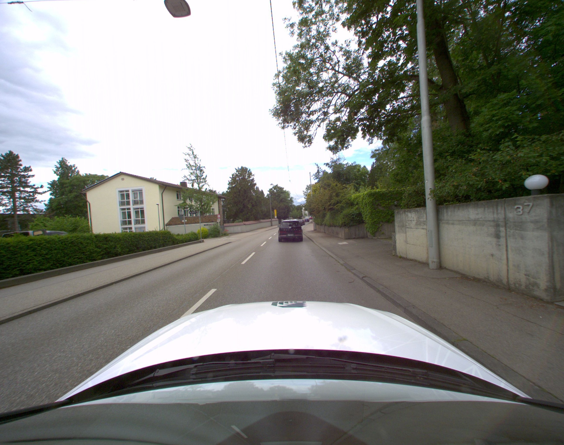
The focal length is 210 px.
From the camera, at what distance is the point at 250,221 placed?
41.2 m

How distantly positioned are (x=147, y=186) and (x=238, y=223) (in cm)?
1479

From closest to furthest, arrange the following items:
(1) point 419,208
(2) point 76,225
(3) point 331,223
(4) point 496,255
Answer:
1. (4) point 496,255
2. (1) point 419,208
3. (3) point 331,223
4. (2) point 76,225

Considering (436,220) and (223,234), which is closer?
(436,220)

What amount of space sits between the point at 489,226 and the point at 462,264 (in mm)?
1072

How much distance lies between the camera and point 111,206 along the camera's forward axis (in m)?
32.8

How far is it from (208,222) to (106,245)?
1945cm

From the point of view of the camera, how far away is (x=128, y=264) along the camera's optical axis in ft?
29.1

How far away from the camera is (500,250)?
3831 mm

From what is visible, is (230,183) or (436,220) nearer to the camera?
(436,220)

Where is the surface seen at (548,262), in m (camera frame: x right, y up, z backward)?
(3.93, -0.60, -3.16)

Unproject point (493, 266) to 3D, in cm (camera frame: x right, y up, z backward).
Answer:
(392, -85, -399)

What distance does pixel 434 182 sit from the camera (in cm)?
497

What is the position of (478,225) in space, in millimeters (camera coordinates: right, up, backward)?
(3871, -91, -4234)

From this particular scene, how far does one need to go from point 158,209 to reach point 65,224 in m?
10.2

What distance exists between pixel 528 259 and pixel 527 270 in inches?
7.3

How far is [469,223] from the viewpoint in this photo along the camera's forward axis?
4.46 meters

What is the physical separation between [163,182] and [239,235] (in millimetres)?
20154

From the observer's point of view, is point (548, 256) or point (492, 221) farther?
point (492, 221)

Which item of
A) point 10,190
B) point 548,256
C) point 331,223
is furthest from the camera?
point 10,190

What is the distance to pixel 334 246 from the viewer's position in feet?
38.6

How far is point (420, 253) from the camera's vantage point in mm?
6177

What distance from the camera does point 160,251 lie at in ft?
44.4
